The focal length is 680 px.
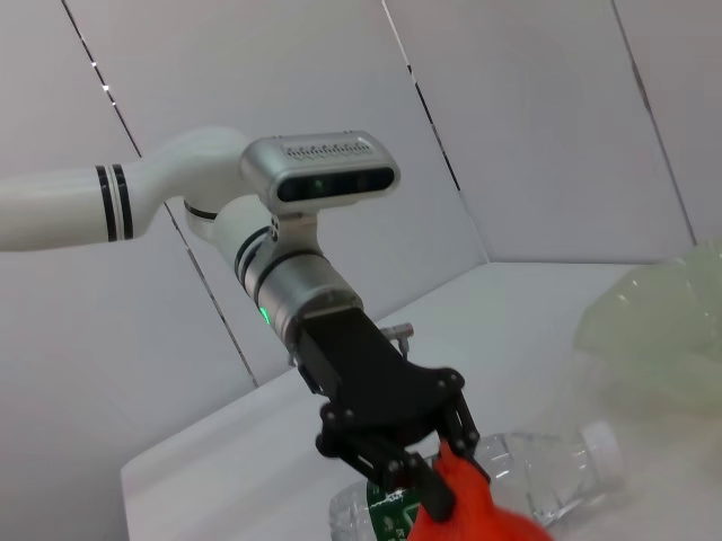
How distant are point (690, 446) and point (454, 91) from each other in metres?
0.63

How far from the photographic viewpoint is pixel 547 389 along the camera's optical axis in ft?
1.91

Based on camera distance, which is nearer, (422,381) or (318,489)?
(422,381)

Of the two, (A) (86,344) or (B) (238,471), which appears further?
(A) (86,344)

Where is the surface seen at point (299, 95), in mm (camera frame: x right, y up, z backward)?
(-96, 247, -954)

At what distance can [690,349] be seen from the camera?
510mm

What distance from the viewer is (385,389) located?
1.148 ft

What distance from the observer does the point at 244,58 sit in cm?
92.3

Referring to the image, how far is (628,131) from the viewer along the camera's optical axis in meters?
0.70

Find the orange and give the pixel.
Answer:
(481,520)

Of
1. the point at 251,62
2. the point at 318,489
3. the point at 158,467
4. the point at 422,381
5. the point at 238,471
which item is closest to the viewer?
the point at 422,381

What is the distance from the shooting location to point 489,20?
2.658 ft

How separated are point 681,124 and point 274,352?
0.59 meters

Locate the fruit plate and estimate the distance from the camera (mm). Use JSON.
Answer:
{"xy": [666, 326], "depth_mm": 529}

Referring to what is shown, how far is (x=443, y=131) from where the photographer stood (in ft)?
3.31

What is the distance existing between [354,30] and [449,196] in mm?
278

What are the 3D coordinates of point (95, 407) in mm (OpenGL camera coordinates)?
(-351, -174, -885)

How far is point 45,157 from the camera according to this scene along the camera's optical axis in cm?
84.6

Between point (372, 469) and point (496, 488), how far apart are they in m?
0.12
